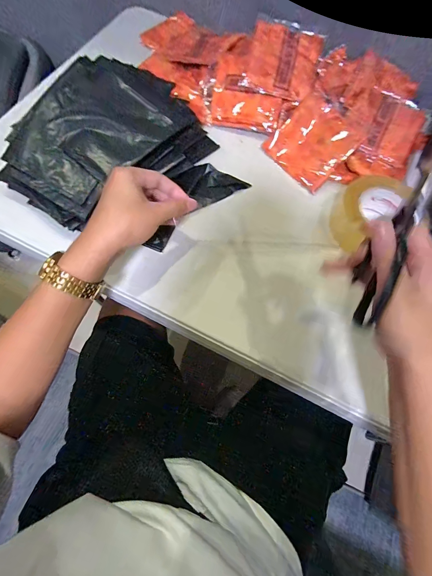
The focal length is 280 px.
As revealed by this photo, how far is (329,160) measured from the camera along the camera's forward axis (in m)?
0.480

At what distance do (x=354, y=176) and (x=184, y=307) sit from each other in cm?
35.2

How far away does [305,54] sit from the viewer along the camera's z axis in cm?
49.5

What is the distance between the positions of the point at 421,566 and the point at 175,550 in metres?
0.222

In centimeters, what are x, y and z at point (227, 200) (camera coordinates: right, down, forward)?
(1.8, -14.1, 45.5)

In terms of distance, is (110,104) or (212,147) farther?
(212,147)

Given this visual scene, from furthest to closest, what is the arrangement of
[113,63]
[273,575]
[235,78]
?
[235,78], [113,63], [273,575]

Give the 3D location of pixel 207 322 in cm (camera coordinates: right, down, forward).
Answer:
(-1.2, 4.8, 39.5)

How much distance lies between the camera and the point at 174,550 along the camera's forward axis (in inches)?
11.27

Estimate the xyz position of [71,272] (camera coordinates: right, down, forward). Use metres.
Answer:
(-0.148, -0.016, 0.290)

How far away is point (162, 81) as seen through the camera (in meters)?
0.445

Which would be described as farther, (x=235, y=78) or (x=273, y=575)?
(x=235, y=78)

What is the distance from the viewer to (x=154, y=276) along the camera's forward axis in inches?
15.88

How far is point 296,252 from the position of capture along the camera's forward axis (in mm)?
424

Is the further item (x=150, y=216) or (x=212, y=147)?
(x=212, y=147)

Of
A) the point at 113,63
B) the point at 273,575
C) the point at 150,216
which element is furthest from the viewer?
the point at 113,63

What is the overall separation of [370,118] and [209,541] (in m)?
0.657

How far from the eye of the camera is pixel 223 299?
0.406 m

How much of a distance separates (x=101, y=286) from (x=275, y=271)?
0.786 ft

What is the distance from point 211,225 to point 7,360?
0.305 meters

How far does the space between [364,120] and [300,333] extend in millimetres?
388

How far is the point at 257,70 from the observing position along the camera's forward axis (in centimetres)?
48.2

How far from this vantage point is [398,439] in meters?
0.259
